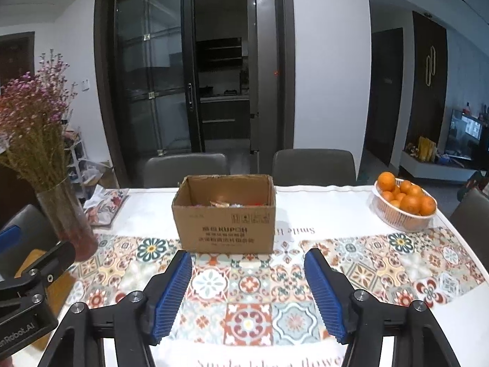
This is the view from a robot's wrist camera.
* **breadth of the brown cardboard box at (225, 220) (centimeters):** 23
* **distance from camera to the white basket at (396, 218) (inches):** 22
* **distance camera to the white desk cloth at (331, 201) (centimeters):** 73
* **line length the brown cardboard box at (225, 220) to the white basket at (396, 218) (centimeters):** 52
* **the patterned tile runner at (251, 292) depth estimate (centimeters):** 44
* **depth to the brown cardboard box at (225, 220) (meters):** 0.47
